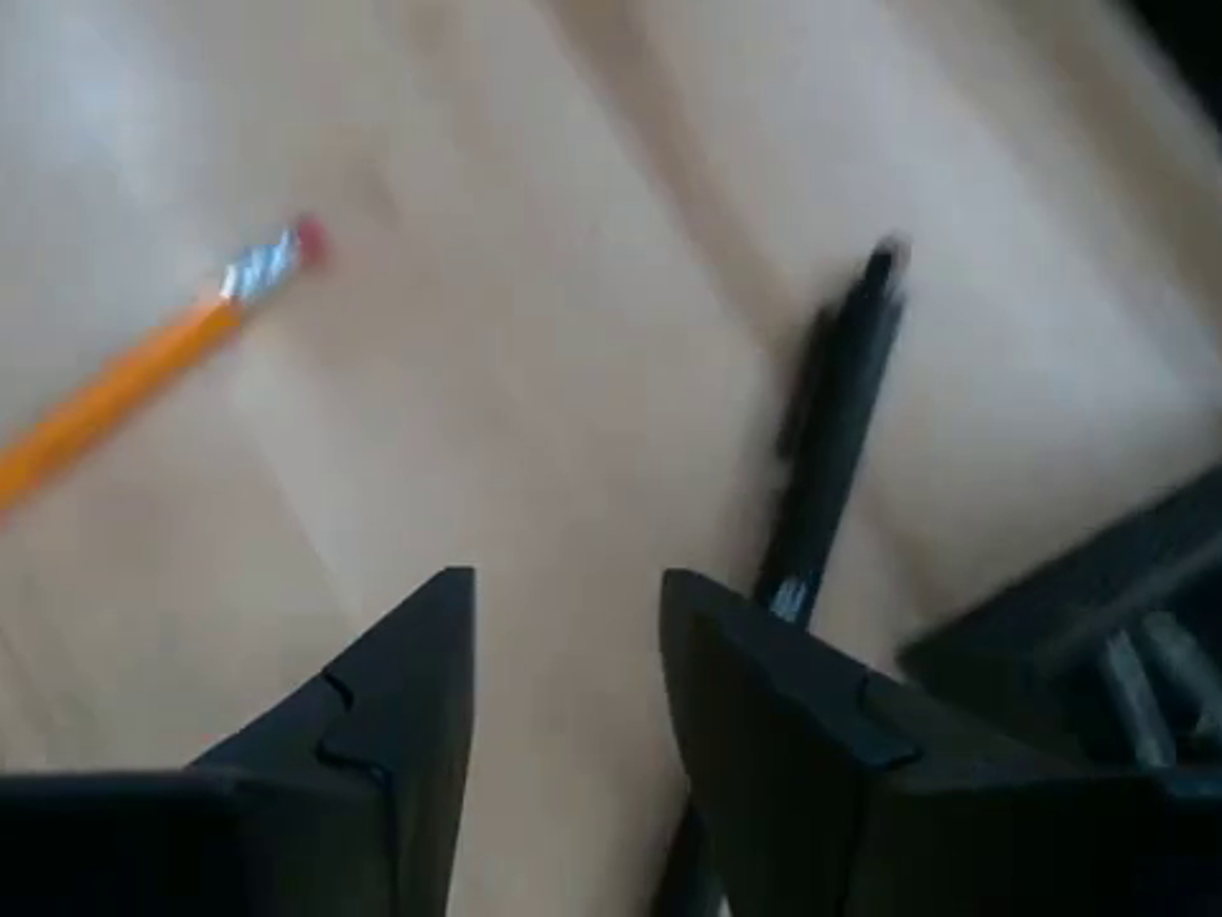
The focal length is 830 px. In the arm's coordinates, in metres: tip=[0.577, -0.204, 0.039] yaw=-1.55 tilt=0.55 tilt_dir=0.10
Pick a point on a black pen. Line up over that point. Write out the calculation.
Black pen: at (828, 434)
Spot straight below the gripper: (570, 602)
Offset right in the image ~ 0.044 m
Offset up in the image ~ 0.028 m
Image right, in the arm's axes = (cos(yaw), sin(yaw)) = (cos(-1.55), sin(-1.55)) = (0.021, -1.000)
Image up, in the arm's axes = (-sin(yaw), cos(yaw)) = (1.000, 0.021)
Move = offset right * image right + offset up * image up = 0.044 * (0.021, -1.000) + 0.028 * (1.000, 0.021) = (0.029, -0.043) m
Target = tip + move = (0.577, -0.204) + (0.029, -0.043) = (0.606, -0.247) m
Distance to move = sqrt(0.029**2 + (-0.043)**2) = 0.052 m
Lined up before the move (within 0.02 m)? 0.052 >= 0.02, so no
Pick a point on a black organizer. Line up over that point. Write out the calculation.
Black organizer: at (1146, 640)
Spot straight below the gripper: (570, 602)
Offset right in the image ~ 0.094 m
Offset up in the image ~ -0.006 m
Image right, in the arm's axes = (cos(yaw), sin(yaw)) = (cos(-1.55), sin(-1.55)) = (0.021, -1.000)
Image up, in the arm's axes = (-sin(yaw), cos(yaw)) = (1.000, 0.021)
Move = offset right * image right + offset up * image up = 0.094 * (0.021, -1.000) + (-0.006) * (1.000, 0.021) = (-0.004, -0.094) m
Target = tip + move = (0.577, -0.204) + (-0.004, -0.094) = (0.573, -0.298) m
Distance to move = sqrt((-0.004)**2 + (-0.094)**2) = 0.094 m
Lined up before the move (within 0.02 m)? 0.094 >= 0.02, so no
